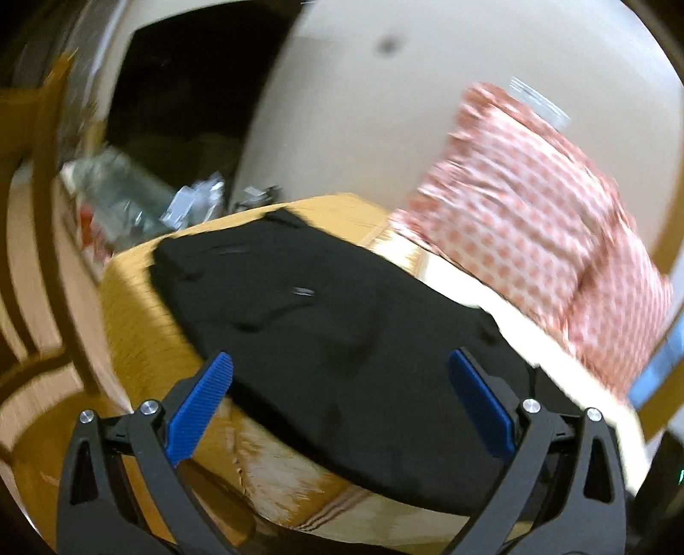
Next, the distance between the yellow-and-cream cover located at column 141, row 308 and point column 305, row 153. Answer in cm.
66.8 cm

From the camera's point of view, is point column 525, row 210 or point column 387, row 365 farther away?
point column 525, row 210

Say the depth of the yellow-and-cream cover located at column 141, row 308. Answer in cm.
15.8 cm

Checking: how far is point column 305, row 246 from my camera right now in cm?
25.7 cm

